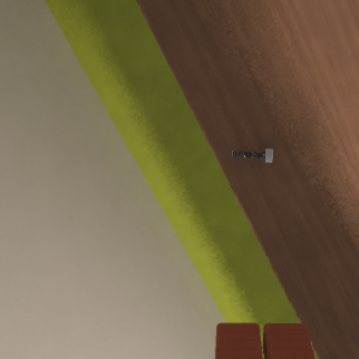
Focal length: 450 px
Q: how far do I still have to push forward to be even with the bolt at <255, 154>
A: 10.0 inches
